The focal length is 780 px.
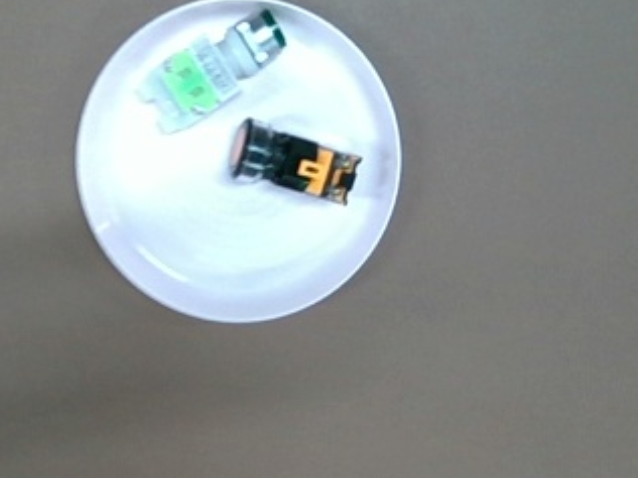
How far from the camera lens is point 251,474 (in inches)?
19.96

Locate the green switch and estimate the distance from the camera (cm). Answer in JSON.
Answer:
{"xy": [198, 75], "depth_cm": 42.9}

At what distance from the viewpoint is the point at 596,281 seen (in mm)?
508

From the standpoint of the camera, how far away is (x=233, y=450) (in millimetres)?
503

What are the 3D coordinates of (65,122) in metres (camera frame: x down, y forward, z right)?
(-0.068, 0.454, -0.149)

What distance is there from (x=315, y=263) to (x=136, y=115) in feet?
0.451

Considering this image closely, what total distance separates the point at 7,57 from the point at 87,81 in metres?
0.048

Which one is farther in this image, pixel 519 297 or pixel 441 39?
pixel 519 297

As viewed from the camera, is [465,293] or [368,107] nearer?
[368,107]

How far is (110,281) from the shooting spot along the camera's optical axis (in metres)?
0.474

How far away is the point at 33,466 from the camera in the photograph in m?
0.489

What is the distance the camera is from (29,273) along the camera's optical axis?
0.467 meters

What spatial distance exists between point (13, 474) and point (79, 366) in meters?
0.091

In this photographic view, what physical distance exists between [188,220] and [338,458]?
0.613 ft

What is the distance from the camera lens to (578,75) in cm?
48.2

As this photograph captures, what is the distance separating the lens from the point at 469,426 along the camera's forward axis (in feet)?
1.699

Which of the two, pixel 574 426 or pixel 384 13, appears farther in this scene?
pixel 574 426

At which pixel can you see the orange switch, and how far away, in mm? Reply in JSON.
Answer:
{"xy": [297, 164], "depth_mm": 439}

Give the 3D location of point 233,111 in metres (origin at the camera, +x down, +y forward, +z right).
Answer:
(-0.073, 0.461, -0.051)
